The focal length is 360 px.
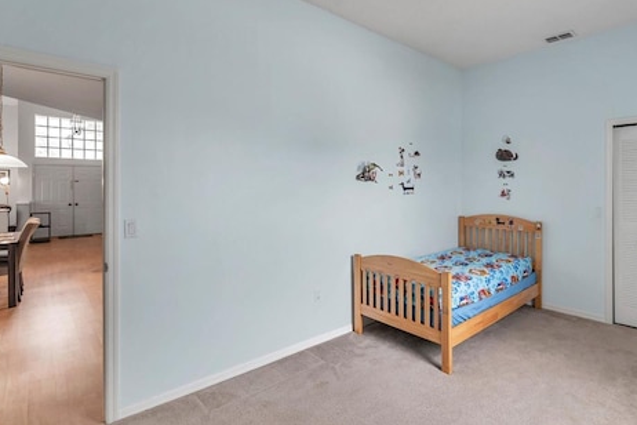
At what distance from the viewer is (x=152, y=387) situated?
2556 mm

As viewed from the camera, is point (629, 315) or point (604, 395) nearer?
point (604, 395)

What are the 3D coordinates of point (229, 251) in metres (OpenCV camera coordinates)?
(-0.62, 0.27, 2.78)

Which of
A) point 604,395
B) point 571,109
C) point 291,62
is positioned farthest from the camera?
point 571,109

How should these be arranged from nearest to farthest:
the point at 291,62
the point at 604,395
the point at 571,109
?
1. the point at 604,395
2. the point at 291,62
3. the point at 571,109

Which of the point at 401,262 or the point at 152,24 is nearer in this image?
the point at 152,24

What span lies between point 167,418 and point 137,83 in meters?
2.04

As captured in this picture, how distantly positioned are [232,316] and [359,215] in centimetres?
145

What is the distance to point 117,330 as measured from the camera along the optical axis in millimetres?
2407

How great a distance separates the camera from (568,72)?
3.48 m

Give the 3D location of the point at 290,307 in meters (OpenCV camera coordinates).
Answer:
(-0.21, 0.76, 3.13)

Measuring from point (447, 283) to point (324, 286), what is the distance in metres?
1.14

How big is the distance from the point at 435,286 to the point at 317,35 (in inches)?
92.6

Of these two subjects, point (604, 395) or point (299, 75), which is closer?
point (604, 395)

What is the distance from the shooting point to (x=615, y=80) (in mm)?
3156

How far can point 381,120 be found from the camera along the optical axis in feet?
12.1

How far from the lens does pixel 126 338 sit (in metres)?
2.44

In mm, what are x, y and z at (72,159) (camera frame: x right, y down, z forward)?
(-6172, -1424, 10070)

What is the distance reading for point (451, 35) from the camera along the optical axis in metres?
3.48

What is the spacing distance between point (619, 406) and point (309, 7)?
3.70 meters

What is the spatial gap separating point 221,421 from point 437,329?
1.58m

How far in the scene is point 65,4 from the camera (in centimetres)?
211

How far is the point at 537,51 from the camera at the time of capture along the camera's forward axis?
12.2 feet
